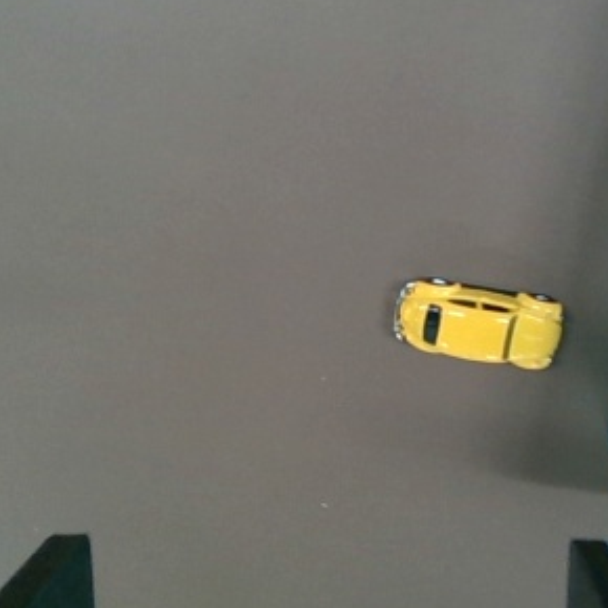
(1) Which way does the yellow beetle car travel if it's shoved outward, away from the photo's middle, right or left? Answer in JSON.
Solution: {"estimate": "right"}
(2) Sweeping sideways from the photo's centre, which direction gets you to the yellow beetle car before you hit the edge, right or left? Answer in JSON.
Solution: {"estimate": "right"}
